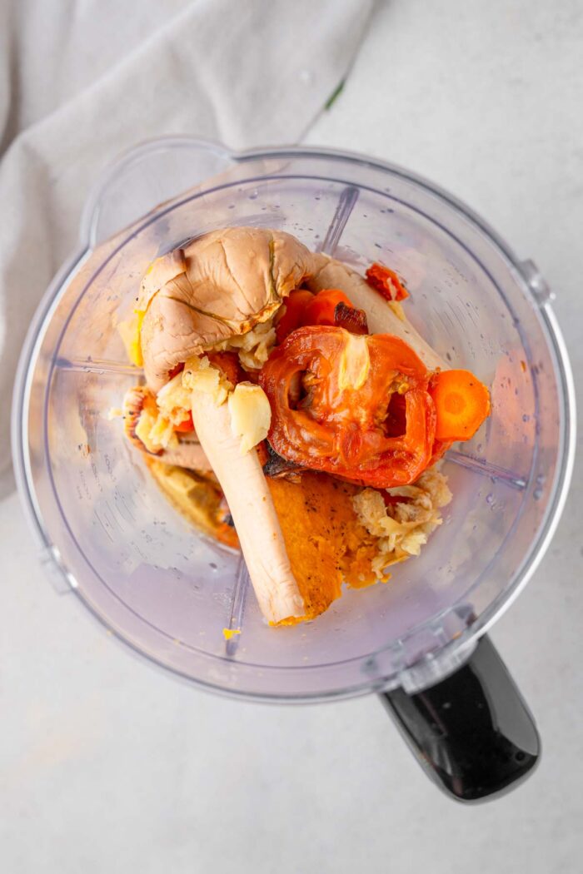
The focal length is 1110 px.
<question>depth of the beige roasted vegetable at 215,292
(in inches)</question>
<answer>13.6 in.</answer>
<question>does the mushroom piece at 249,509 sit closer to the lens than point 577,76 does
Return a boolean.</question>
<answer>True</answer>
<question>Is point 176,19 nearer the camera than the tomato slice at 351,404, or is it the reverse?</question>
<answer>The tomato slice at 351,404.</answer>
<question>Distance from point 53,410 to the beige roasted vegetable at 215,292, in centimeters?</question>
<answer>6.9 cm.</answer>
